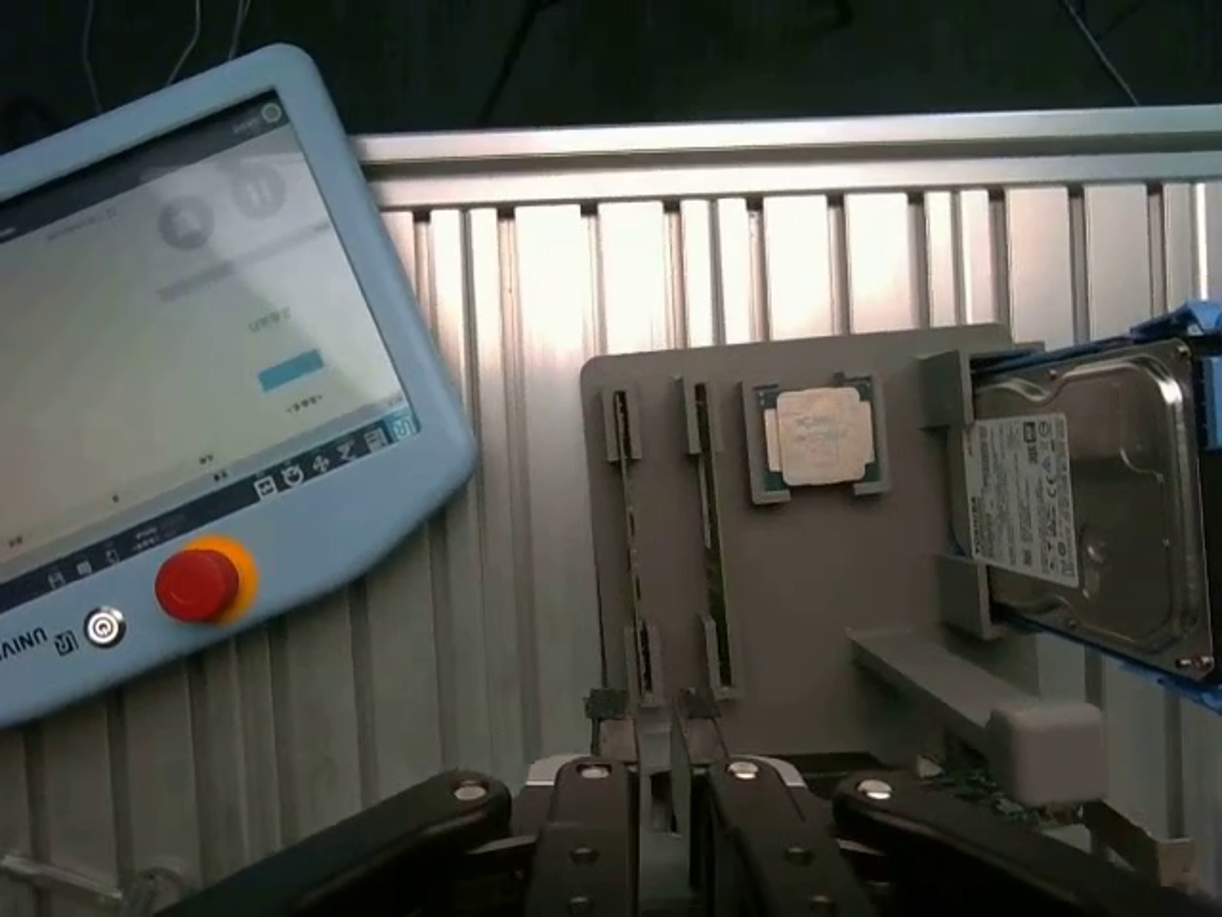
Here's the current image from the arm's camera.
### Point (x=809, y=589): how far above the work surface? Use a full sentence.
Measured up from the work surface, point (x=809, y=589) is at 0 mm.

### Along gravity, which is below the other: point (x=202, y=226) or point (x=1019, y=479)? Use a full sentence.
The one that's lower is point (x=202, y=226).

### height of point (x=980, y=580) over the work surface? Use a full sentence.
Relative to the work surface, the height of point (x=980, y=580) is 38 mm.

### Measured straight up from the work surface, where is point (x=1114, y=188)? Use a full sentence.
Measured up from the work surface, point (x=1114, y=188) is at 0 mm.

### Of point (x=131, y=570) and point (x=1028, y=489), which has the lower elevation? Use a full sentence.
Of point (x=131, y=570) and point (x=1028, y=489), point (x=131, y=570) is lower.

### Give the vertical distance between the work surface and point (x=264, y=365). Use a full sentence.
Measured up from the work surface, point (x=264, y=365) is at 36 mm.

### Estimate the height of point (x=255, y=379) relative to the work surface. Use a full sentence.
Relative to the work surface, the height of point (x=255, y=379) is 36 mm.

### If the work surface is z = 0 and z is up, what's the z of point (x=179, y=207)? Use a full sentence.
Measured up from the work surface, point (x=179, y=207) is at 35 mm.

